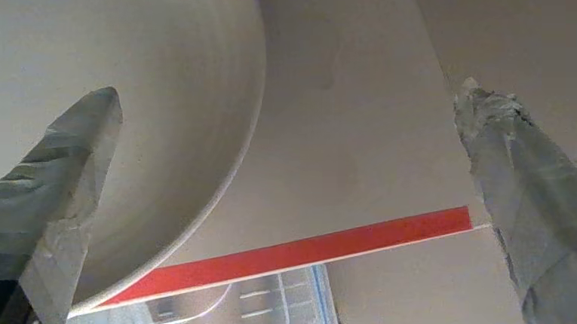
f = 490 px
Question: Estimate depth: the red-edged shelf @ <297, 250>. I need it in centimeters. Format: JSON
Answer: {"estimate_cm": 19.7}

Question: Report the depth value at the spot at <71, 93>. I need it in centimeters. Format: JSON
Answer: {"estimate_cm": 20.0}

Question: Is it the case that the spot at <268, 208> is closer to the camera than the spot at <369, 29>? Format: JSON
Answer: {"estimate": true}

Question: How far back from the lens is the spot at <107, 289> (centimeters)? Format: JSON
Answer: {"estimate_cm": 15.6}

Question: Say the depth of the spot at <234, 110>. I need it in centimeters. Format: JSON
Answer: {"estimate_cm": 20.1}

